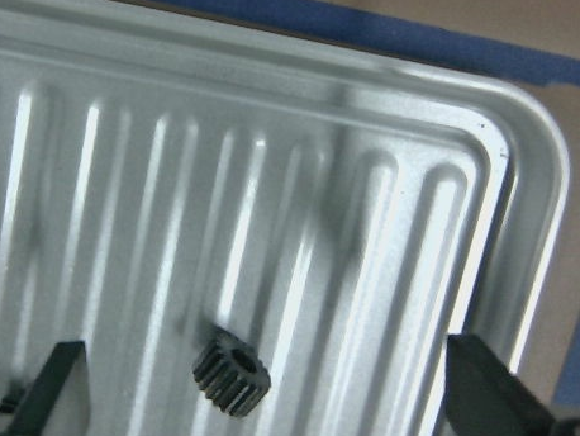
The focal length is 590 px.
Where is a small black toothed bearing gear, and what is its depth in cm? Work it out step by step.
Position in the image: (232, 377)
Endpoints: (201, 353), (261, 396)
Apparent size = √((261 - 201)² + (396 - 353)²) = 74 px
Physical size ≈ 2.1 cm
Distance from the camera = focal length × physical size / apparent size = 590 × 2.1 / 74 = 16.7 cm
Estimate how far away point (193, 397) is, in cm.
18.7
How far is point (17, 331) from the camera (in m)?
0.18
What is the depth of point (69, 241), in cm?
18.0
